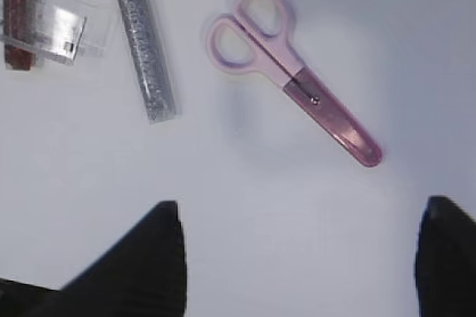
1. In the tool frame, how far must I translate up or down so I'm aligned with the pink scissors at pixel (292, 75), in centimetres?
down: 4.6 centimetres
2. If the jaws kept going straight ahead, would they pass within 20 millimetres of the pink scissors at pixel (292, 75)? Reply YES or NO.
NO
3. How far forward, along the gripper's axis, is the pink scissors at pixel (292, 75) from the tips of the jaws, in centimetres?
about 19.3 centimetres
